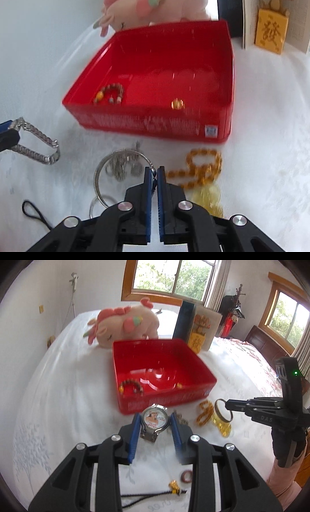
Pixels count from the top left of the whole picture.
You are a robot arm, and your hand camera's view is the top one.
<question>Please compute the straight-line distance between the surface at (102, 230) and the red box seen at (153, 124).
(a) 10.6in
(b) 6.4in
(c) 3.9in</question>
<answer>(b)</answer>
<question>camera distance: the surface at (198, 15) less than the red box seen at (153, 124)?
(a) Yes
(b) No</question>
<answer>(b)</answer>
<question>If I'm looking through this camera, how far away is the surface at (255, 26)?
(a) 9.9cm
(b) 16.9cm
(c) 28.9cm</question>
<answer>(c)</answer>
